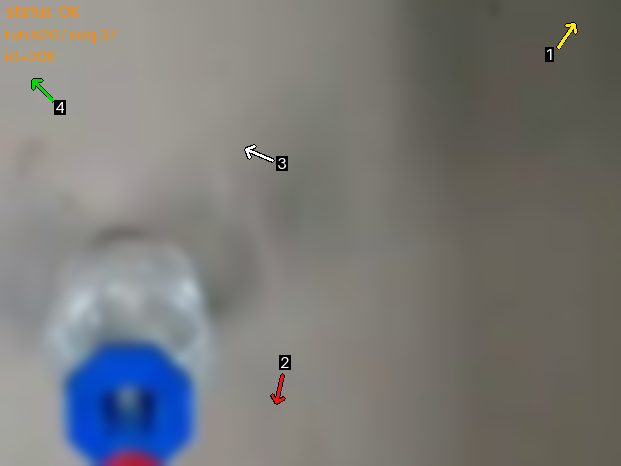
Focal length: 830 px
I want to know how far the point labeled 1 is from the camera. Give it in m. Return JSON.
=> {"answer_m": 0.329}
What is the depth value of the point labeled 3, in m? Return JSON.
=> {"answer_m": 0.313}
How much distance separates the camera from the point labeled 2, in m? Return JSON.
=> {"answer_m": 0.335}
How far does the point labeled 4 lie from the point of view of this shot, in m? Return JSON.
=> {"answer_m": 0.292}
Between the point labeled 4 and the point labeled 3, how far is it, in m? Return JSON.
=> {"answer_m": 0.082}
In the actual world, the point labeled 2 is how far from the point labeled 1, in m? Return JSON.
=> {"answer_m": 0.182}
